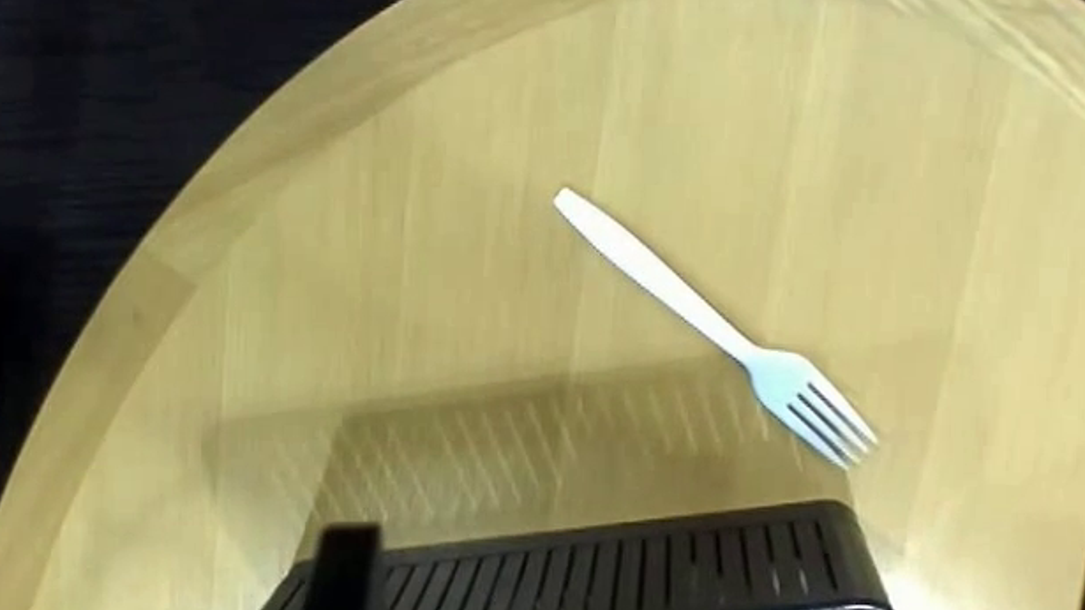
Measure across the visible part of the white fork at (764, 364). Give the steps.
Real span ≈ 15.4 cm
Edge pixels: (602, 210), (862, 456)
Span in the image = √((862 − 602)² + (456 − 210)²) = 358 px
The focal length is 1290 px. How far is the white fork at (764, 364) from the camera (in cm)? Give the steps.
Distance = focal length × real span / span in the image = 1290 × 15.4 / 358 = 55.5 cm
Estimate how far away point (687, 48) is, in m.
0.500
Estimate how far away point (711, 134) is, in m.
0.510
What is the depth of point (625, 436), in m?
0.559
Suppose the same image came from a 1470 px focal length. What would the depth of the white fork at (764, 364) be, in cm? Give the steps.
Distance = focal length × real span / span in the image = 1470 × 15.4 / 358 = 63.2 cm
